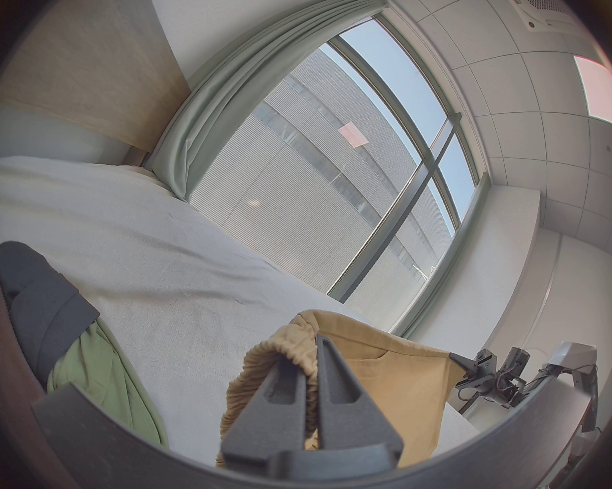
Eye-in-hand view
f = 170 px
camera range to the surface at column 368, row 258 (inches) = 54.2
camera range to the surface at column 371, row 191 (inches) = 53.4
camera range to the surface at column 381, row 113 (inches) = 47.2
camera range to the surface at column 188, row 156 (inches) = 27.8
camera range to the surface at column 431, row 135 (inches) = 56.1
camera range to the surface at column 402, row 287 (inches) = 65.4
